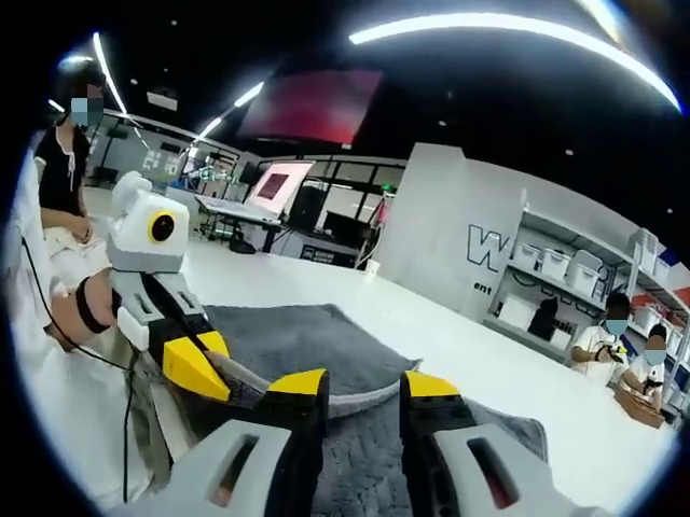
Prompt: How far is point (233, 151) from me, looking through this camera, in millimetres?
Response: Approximately 5050 mm

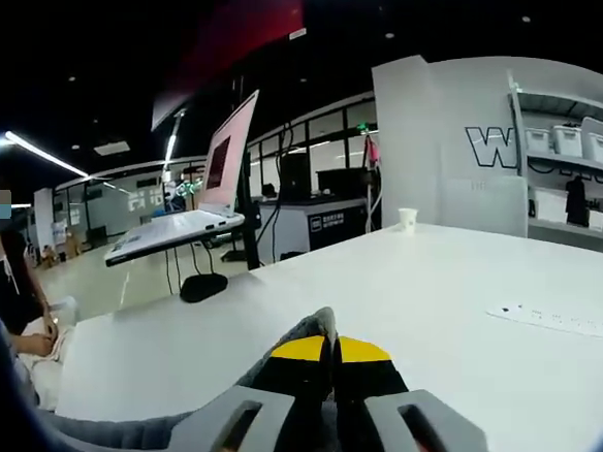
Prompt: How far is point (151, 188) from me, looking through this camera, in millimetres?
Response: Approximately 4528 mm

